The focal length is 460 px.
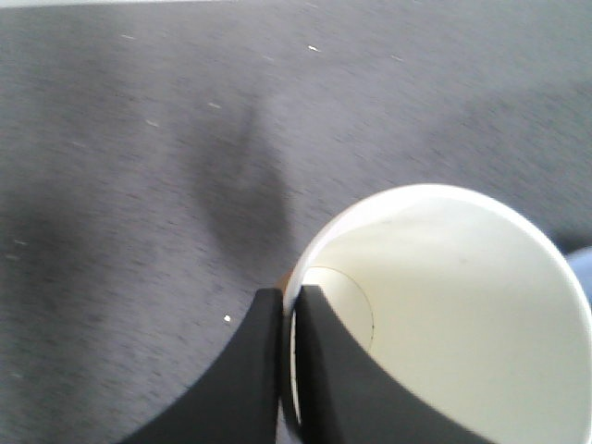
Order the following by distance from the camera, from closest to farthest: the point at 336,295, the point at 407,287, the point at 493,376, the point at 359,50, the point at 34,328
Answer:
the point at 493,376
the point at 407,287
the point at 336,295
the point at 34,328
the point at 359,50

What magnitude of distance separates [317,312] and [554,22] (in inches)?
21.94

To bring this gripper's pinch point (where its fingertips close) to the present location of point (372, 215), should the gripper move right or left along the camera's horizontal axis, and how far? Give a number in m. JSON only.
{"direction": "right", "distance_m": 0.027}

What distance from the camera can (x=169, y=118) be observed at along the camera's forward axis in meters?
0.367

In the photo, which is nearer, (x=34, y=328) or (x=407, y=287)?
(x=407, y=287)

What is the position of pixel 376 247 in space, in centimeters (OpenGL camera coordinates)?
(3.3, -1.7, -16.8)

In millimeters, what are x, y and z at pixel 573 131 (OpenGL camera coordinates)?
(287, 71, -459)

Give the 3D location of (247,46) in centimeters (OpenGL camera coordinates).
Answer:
(-3.5, 14.0, -41.0)

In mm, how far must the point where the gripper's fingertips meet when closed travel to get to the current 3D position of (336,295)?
76

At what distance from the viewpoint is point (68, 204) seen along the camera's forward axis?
0.326 m

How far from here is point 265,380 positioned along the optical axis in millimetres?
75

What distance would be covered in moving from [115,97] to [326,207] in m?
0.190

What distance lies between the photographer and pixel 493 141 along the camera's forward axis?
43.3 cm

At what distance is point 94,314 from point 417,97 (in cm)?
33.1

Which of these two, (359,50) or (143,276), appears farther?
(359,50)

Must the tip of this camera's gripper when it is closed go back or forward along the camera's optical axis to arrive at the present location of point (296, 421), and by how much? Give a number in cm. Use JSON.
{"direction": "back", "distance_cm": 1.9}

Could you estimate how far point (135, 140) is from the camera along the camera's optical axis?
354 millimetres

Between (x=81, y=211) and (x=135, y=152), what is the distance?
5.9cm

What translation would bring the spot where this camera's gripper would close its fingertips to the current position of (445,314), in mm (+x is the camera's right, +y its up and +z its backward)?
(55, -9, -39)

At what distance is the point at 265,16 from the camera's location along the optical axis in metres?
0.427

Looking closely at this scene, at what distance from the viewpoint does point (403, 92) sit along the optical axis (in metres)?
0.431

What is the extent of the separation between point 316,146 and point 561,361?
281 mm

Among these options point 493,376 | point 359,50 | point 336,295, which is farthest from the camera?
point 359,50

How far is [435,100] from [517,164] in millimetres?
97

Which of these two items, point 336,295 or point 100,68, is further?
point 100,68

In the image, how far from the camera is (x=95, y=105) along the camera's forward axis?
0.357m

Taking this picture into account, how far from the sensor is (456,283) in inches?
6.11
